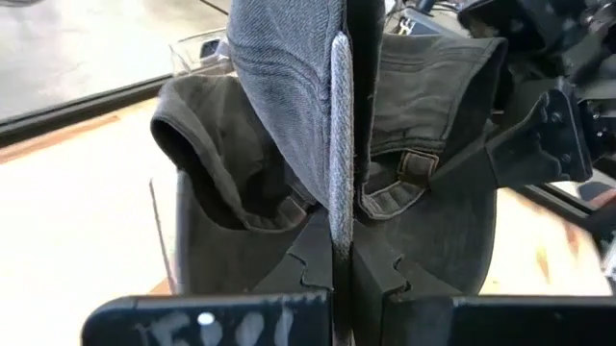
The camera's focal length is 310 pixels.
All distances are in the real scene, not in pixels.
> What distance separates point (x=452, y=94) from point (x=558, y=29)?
0.065 metres
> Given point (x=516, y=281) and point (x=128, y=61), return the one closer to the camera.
point (x=516, y=281)
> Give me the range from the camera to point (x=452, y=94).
0.184 metres
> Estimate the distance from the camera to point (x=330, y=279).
0.065 metres
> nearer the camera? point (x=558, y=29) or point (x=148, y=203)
point (x=558, y=29)
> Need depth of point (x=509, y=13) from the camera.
0.180 metres
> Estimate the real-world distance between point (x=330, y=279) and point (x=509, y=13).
0.199 metres
